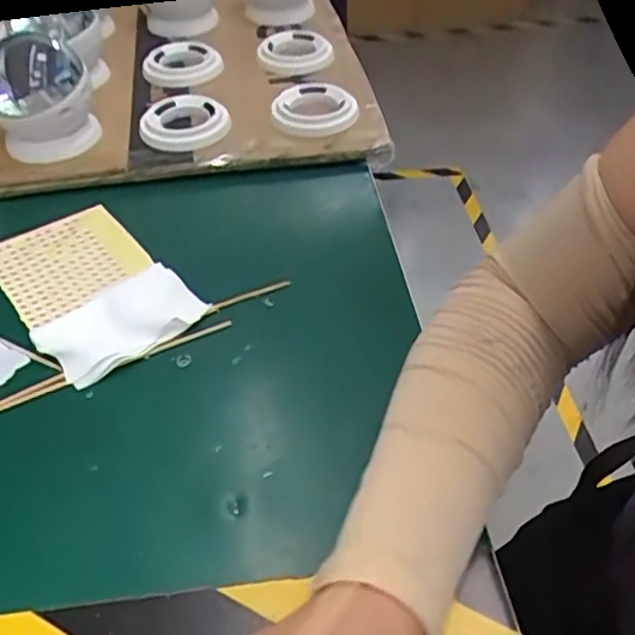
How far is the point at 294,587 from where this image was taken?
11.80 inches

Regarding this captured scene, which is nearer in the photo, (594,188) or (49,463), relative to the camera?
(594,188)

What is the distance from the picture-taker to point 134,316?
1.305 ft

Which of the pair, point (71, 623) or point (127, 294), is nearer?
point (71, 623)

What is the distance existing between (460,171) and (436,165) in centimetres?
11.7

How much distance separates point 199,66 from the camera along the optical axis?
2.137 feet

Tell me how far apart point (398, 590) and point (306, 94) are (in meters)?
0.462

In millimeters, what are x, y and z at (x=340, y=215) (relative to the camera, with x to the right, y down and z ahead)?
(22, -97, 636)

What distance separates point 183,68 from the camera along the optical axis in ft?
2.150

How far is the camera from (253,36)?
73.6cm

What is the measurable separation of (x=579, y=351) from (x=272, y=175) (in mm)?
284

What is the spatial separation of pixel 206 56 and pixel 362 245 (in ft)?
0.783

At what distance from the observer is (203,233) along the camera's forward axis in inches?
22.29

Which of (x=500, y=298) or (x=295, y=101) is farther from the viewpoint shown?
(x=295, y=101)

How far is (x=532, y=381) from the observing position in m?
0.315

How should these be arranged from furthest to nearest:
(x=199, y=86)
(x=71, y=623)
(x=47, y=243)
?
1. (x=199, y=86)
2. (x=47, y=243)
3. (x=71, y=623)

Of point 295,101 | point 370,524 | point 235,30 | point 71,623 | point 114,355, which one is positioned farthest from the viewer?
point 235,30

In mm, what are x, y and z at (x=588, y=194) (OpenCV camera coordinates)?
(121, -55, 301)

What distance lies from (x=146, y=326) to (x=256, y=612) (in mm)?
177

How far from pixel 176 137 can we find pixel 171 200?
0.050 m

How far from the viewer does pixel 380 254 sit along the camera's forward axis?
0.705 meters

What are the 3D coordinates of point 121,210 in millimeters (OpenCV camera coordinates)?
(-156, -85, 536)

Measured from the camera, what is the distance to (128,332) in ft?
1.283
